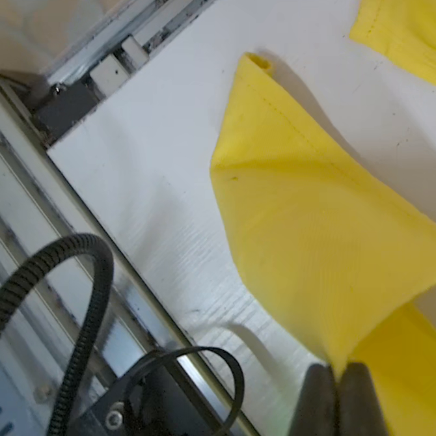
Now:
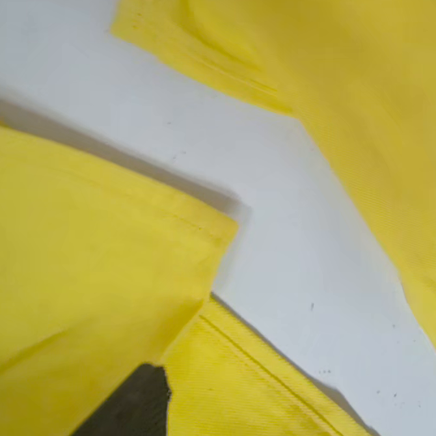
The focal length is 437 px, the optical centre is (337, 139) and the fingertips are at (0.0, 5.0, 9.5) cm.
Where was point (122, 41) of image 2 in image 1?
[358, 44]
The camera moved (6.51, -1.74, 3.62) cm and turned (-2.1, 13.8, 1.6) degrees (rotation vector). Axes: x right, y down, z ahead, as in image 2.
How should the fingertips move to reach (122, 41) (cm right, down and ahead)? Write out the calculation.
Match in image 1: (358, 44)
Lens distortion: small
Without the rotation = (358, 44) rotated by (2.1, -13.8, -1.6) degrees = (248, 26)
Shift in x = 248 - 122 = 126 px
Pixels from centre = 248 - 337 = -89 px
Depth = (focal length * move right - pixels from centre * move ahead) / shift = (437 * 6.51 - (-89) * 3.62) / 126 = (2844.87 - (-322.18)) / 126 = 3167.05 / 126 = 25.1 cm
Right of the camera ≈ -12.4 cm
Down from the camera ≈ -5.3 cm
From the fingertips = (right, down, depth) - fingertips = (-12.4, -5.3, 25.1) - (0.0, 5.0, 9.5) = (-12.4, -10.3, 15.6) cm
Is that point where the fingertips would close? no
